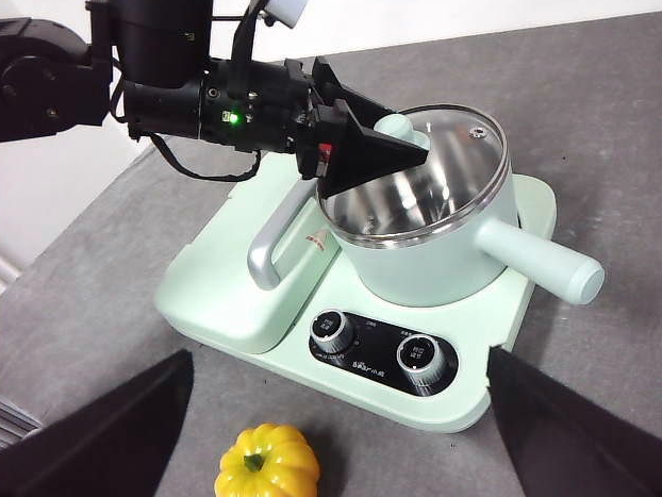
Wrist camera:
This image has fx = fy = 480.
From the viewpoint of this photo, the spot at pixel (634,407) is 34.0 cm away.
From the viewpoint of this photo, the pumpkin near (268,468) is 36.6 cm away.
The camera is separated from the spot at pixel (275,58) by 104.0 cm.
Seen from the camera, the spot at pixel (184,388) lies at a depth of 11.6 cm.
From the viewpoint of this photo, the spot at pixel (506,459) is 35.1 cm away.
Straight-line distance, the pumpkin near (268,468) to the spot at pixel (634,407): 27.1 cm.
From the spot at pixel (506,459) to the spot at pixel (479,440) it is 2.3 cm.
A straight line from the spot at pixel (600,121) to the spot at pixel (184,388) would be 56.6 cm long.
